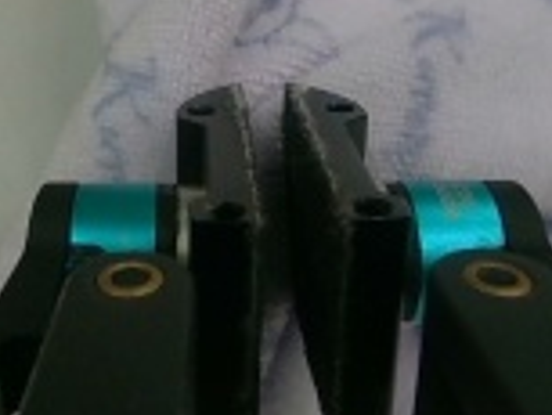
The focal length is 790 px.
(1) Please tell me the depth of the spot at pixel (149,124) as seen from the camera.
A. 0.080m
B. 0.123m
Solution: B
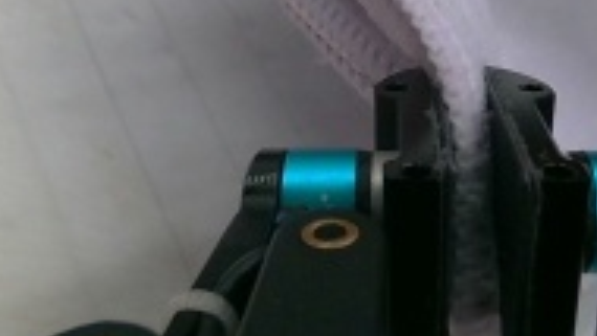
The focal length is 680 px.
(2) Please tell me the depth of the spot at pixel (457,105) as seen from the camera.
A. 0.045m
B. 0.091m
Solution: B
